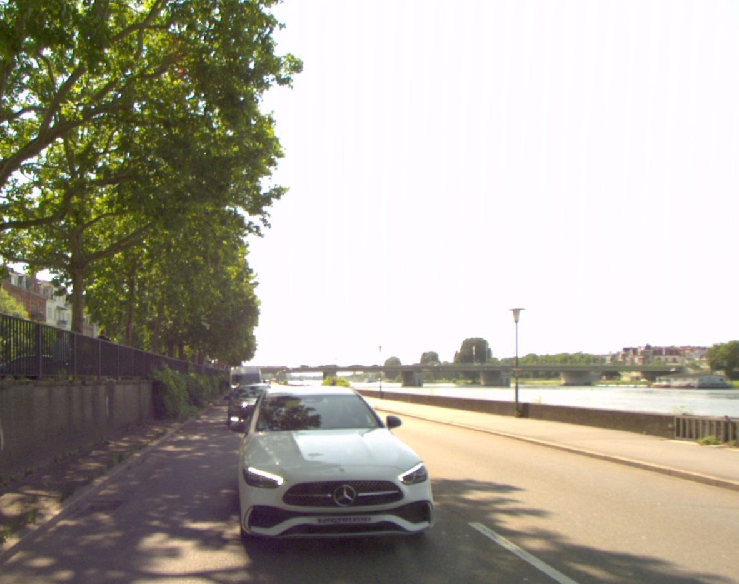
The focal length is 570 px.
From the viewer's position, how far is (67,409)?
952cm

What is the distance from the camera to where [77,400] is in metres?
10.2

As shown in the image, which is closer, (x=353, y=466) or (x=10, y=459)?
(x=353, y=466)

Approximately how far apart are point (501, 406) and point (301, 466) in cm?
1929

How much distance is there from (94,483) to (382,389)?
35835 millimetres

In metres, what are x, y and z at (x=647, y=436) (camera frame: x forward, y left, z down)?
(15.53, -6.59, 3.67)

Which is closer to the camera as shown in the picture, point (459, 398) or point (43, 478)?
point (43, 478)

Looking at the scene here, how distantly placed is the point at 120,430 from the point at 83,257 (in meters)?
16.8

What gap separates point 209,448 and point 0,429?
6.61m

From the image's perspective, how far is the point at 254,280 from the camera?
59212mm

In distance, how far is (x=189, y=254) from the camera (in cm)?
2135

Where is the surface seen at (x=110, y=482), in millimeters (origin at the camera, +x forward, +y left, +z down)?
(8017, 4065, 2946)

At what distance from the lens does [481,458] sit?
1230 cm

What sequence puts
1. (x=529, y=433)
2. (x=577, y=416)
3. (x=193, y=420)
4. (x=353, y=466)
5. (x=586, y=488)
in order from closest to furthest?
(x=353, y=466) < (x=586, y=488) < (x=529, y=433) < (x=577, y=416) < (x=193, y=420)

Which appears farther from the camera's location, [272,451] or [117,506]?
[117,506]

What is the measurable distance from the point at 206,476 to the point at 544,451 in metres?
8.22

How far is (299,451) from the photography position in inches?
228

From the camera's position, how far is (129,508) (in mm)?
6833

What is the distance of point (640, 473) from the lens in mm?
10862

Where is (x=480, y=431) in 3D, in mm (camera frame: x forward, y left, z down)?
(17932, -3172, 4251)

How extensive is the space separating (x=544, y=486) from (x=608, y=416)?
865 centimetres

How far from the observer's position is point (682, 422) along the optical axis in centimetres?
1460

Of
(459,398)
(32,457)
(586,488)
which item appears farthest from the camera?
(459,398)
